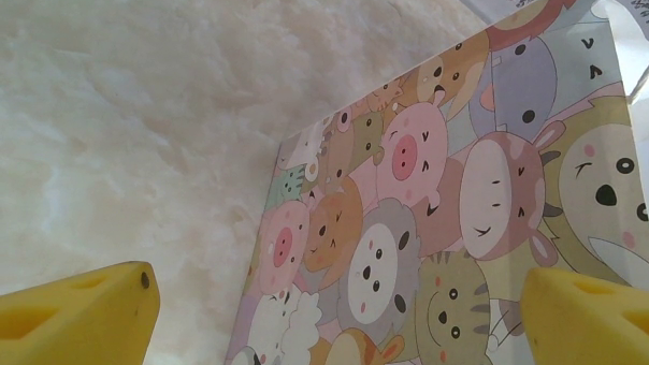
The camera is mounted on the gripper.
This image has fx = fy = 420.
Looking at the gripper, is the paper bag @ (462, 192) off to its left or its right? right
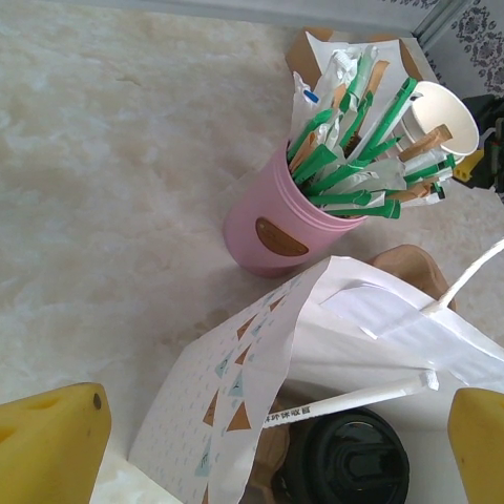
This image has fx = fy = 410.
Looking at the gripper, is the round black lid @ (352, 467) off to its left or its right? right
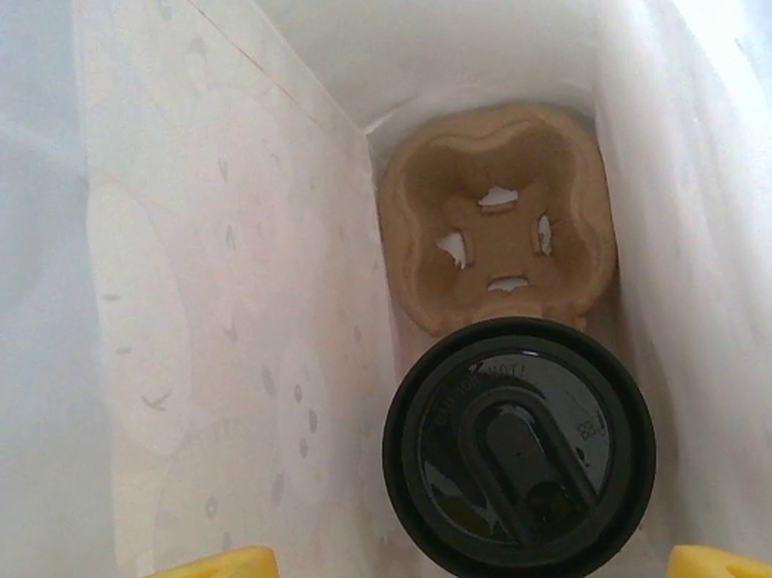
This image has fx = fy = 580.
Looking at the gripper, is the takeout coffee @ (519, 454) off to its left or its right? right
